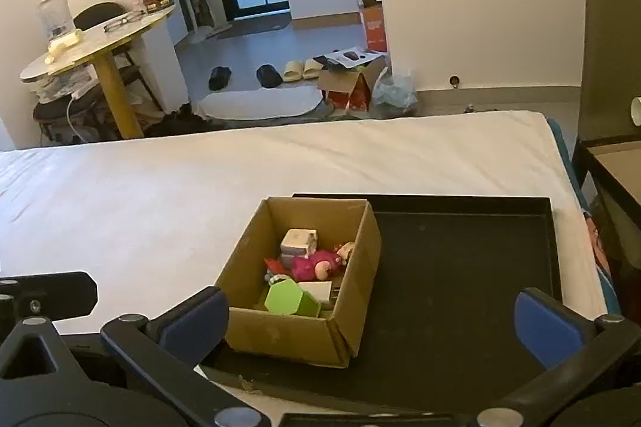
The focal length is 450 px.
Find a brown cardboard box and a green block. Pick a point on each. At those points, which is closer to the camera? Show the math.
Brown cardboard box: pixel (326, 341), depth ~ 43.6 cm
Green block: pixel (286, 297), depth ~ 49.2 cm
Depths: 43.6 < 49.2
Closer: brown cardboard box
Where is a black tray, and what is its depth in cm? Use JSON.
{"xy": [439, 343], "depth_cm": 49.6}
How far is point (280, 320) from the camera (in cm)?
43.2
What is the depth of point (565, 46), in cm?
166.9
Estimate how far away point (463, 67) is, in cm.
179.2
